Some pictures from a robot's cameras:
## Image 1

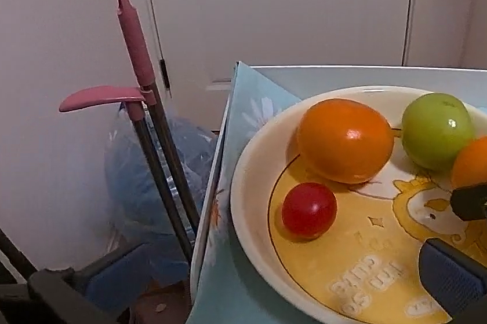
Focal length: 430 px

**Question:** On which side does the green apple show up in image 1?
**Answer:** Right.

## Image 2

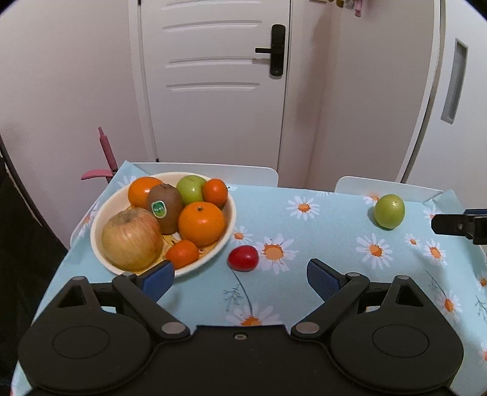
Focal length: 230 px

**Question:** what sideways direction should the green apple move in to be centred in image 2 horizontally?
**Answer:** Left.

